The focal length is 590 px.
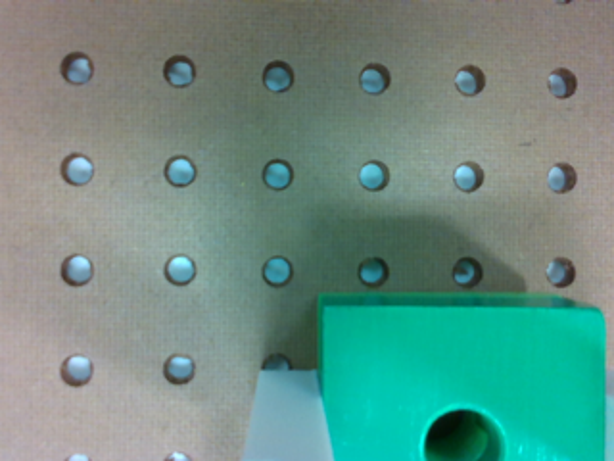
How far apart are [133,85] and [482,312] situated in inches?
3.96

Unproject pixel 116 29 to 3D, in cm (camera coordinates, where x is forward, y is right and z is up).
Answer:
(15.0, -4.9, 5.0)

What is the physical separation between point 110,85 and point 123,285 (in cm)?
5.1

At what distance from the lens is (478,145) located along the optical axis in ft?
0.52

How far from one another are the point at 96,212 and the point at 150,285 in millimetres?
23

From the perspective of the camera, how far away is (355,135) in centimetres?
15.5

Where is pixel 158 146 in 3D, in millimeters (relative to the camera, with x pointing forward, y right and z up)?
(151, -38, 21)

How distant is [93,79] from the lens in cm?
14.9

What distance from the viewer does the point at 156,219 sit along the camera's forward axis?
0.495 feet

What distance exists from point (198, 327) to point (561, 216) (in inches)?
3.97

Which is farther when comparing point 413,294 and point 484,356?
point 413,294

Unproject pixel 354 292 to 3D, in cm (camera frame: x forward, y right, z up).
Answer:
(15.5, 1.2, -1.7)

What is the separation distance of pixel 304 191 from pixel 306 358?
4.4 cm

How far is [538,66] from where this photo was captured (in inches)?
6.24

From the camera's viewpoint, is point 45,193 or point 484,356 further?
point 45,193

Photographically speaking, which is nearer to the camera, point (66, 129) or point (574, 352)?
point (574, 352)

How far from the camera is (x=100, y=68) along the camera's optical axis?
0.15 m

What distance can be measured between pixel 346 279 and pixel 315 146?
0.117 feet

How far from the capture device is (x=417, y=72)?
156 mm

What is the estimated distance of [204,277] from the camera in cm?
15.2

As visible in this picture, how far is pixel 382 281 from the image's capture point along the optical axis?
157mm
